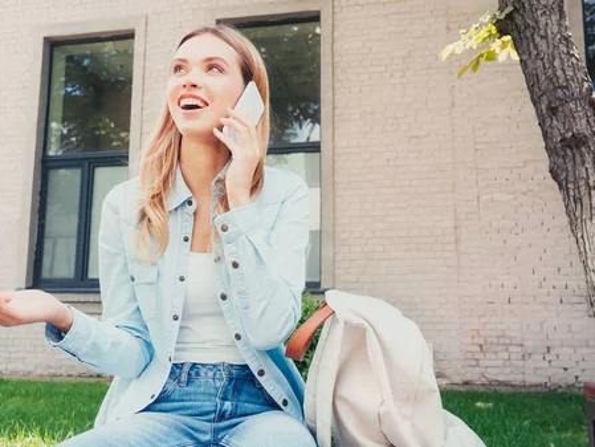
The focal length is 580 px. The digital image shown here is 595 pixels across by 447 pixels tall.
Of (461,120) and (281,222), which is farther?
(461,120)

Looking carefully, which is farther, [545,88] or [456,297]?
[456,297]

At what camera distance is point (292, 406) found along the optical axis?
1.68m

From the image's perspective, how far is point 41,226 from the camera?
7.68 metres

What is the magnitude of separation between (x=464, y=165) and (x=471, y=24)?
1670 millimetres

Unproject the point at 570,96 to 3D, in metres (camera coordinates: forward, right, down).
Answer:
(3.59, 1.65, -0.77)

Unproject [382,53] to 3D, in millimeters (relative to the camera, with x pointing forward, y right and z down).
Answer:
(6990, 1014, -2034)

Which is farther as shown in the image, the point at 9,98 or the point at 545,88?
the point at 9,98

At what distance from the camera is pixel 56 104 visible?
314 inches

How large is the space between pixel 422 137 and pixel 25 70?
5.38 m

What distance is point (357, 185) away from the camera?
681cm

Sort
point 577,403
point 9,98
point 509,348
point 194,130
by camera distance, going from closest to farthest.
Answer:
point 194,130, point 577,403, point 509,348, point 9,98

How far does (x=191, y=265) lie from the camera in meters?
1.79

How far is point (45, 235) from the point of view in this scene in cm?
770

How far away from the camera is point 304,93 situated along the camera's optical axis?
743 cm

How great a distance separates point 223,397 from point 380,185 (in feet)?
17.5

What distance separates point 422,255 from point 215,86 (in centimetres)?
512

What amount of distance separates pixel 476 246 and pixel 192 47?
17.3 ft

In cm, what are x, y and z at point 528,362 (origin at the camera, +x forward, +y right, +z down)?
(632, 247, 149)

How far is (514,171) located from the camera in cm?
655

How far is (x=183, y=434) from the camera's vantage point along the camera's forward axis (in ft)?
5.03

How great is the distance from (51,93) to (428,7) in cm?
515

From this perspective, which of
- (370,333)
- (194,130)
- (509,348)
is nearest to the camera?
(370,333)
